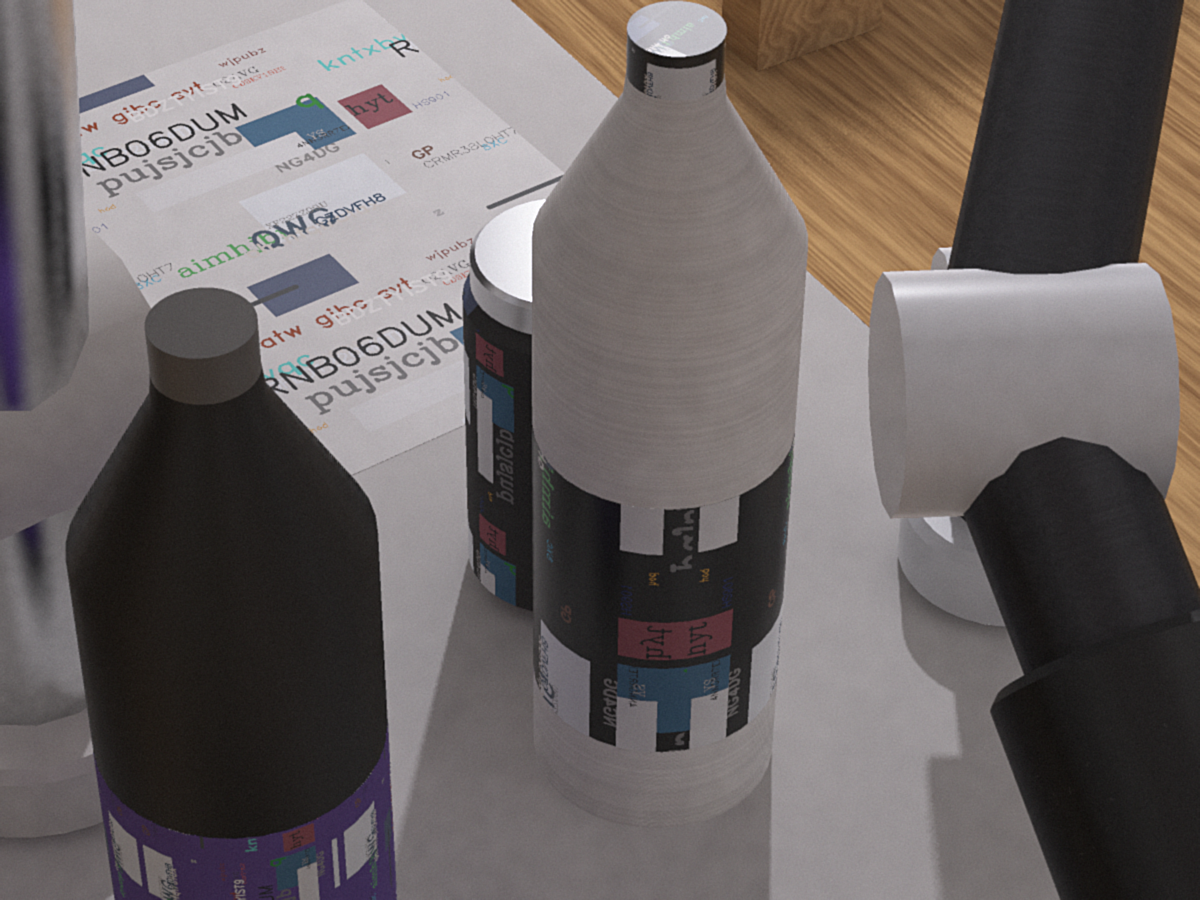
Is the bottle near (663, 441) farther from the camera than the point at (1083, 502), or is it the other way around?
the bottle near (663, 441)
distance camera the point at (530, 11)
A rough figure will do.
2776 millimeters
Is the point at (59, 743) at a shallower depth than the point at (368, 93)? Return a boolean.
true
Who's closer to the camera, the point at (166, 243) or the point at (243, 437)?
the point at (243, 437)
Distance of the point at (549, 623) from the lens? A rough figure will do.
1047 millimeters
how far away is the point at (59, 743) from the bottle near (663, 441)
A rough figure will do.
256 millimeters
